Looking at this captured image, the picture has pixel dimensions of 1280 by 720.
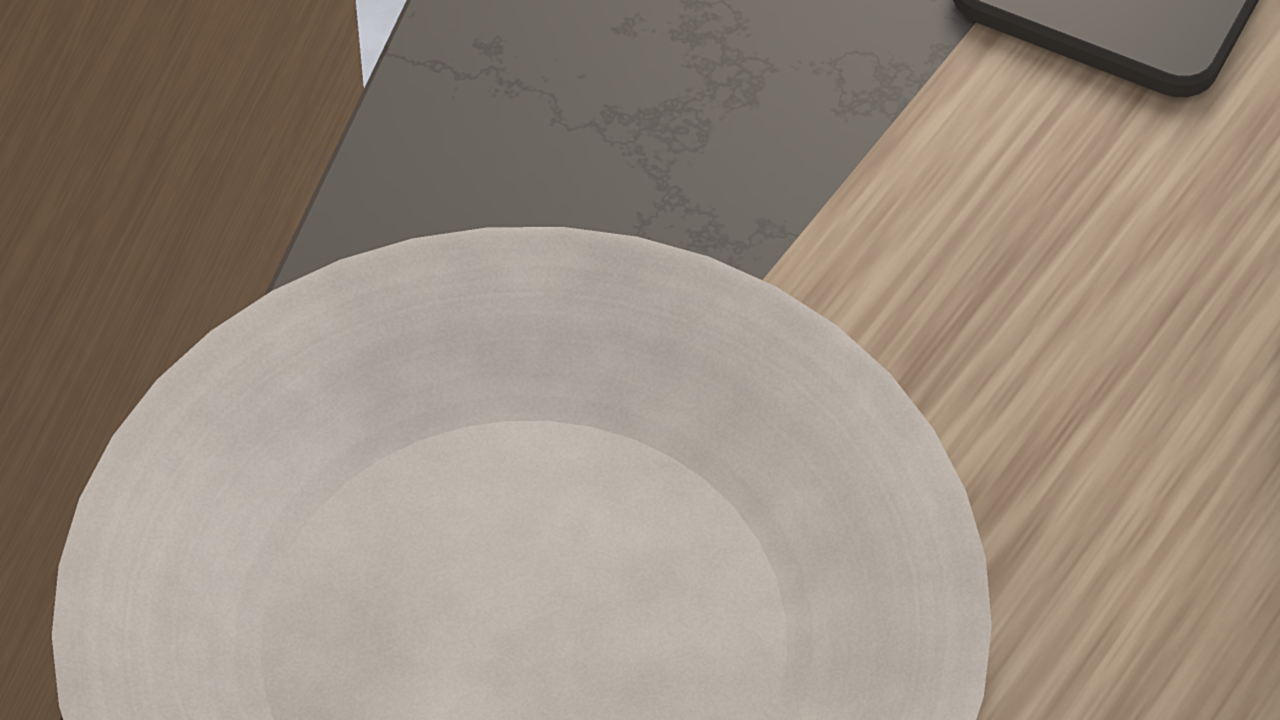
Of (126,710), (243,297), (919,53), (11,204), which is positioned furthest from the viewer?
(243,297)

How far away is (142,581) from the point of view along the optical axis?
0.805 m

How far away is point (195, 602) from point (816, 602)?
0.491ft

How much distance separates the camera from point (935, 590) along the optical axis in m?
0.802

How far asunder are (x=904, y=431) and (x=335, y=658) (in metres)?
0.149

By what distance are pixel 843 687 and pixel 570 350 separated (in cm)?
11.7

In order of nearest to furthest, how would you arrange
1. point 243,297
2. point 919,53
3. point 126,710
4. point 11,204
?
point 126,710 → point 919,53 → point 11,204 → point 243,297

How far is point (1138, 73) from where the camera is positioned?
91.3 cm

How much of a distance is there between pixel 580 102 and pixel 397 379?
0.110 meters

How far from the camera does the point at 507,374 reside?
0.850 m

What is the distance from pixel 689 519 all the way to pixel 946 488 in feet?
0.212

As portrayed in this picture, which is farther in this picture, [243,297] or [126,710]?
[243,297]

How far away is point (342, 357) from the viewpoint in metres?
0.845

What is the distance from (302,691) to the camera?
2.628ft

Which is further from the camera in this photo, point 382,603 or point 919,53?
point 919,53

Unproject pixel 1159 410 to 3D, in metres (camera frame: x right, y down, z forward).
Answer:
(0.132, 0.013, 0.855)

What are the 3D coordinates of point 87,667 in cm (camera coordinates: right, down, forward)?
(-12.9, 7.2, 78.5)

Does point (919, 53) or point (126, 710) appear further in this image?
point (919, 53)

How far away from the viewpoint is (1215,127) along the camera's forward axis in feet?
2.984

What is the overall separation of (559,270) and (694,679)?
0.117 metres

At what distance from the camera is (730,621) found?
32.01 inches

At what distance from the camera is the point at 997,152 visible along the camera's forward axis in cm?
90.4

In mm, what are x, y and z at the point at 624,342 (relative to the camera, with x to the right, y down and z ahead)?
(-4, -4, 851)
